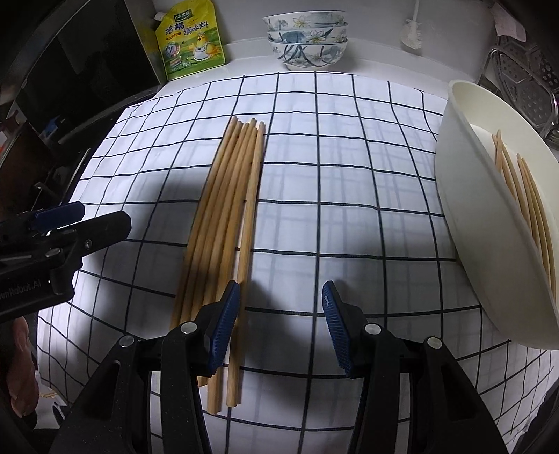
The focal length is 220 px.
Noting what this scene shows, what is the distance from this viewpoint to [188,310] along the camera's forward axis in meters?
0.13

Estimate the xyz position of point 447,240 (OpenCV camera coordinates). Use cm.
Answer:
(13.4, 0.1, 13.4)

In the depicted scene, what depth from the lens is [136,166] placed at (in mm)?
195

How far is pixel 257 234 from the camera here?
0.489ft

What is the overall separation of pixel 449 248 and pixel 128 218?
230mm

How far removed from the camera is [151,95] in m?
0.29

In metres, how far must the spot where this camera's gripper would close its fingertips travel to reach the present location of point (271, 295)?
0.007

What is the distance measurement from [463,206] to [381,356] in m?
0.11

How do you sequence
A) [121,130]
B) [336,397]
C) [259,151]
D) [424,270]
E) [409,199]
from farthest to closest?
[121,130]
[259,151]
[409,199]
[424,270]
[336,397]

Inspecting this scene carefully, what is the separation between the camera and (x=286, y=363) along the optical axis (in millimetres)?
114

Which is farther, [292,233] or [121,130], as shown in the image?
[121,130]

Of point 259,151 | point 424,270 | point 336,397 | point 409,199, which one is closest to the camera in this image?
point 336,397

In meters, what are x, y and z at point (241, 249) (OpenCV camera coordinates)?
(-0.026, 0.007, 0.143)

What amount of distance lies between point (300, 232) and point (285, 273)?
1.20 inches

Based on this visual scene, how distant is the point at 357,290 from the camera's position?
0.13m

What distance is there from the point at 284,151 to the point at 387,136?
0.11 meters

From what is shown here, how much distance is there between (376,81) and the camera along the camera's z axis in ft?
0.64

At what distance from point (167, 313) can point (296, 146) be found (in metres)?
0.17

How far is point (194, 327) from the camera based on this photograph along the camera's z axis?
7.5 cm

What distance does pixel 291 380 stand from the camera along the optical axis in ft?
0.36

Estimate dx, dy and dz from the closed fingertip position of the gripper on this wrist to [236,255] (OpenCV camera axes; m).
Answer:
(-0.031, -0.025, 0.014)

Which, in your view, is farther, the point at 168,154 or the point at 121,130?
the point at 121,130

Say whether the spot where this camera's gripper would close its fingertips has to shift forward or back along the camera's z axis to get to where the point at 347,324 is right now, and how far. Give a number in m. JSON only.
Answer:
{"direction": "back", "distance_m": 0.049}

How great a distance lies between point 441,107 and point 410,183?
16.0 cm

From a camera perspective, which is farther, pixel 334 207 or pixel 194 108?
pixel 194 108

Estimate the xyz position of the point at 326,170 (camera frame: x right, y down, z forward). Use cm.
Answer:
(3.8, -5.6, 16.7)

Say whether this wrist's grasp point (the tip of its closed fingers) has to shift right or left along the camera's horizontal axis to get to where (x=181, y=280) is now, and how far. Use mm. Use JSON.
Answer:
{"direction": "left", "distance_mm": 70}
